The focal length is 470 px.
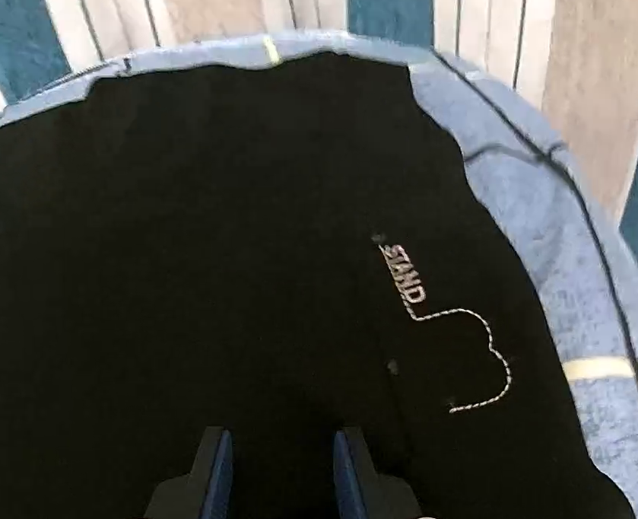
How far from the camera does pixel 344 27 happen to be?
497 mm

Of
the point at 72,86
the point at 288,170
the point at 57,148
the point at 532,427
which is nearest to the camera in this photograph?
the point at 532,427

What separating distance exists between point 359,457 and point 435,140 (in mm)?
189

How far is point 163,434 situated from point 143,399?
1.5 centimetres

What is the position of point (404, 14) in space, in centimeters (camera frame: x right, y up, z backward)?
(9.5, 26.5, -45.0)

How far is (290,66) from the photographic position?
0.305 meters

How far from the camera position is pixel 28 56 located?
441 mm

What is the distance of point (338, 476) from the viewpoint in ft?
0.332

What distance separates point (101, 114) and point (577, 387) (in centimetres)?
33.0

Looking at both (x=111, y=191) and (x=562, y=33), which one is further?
(x=562, y=33)

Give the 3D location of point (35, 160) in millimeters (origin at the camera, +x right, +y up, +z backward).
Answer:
(-189, 73, -271)

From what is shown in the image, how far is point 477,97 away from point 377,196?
182 mm

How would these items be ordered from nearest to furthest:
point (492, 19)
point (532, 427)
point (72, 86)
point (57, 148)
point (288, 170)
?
1. point (532, 427)
2. point (288, 170)
3. point (57, 148)
4. point (72, 86)
5. point (492, 19)

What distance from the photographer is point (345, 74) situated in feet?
0.948

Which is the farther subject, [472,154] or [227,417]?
[472,154]

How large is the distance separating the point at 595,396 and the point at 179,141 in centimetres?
23.5

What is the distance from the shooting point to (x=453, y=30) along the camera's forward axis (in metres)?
0.492

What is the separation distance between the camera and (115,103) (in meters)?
0.310

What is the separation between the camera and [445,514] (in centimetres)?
9.7

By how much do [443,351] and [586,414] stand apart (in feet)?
0.177

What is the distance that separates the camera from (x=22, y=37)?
42.2cm

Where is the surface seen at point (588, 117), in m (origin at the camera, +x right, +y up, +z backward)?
(0.342, 0.189, -0.504)

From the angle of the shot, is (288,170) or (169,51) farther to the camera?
(169,51)
